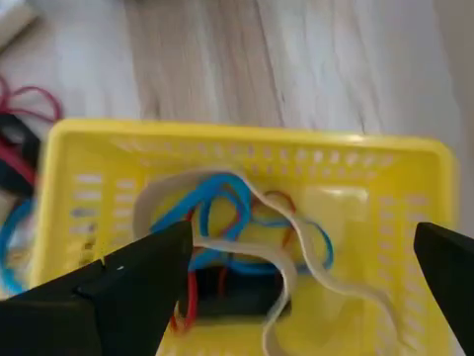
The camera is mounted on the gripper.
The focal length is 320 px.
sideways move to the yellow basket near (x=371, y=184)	Right 4 cm
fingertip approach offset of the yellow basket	6 cm
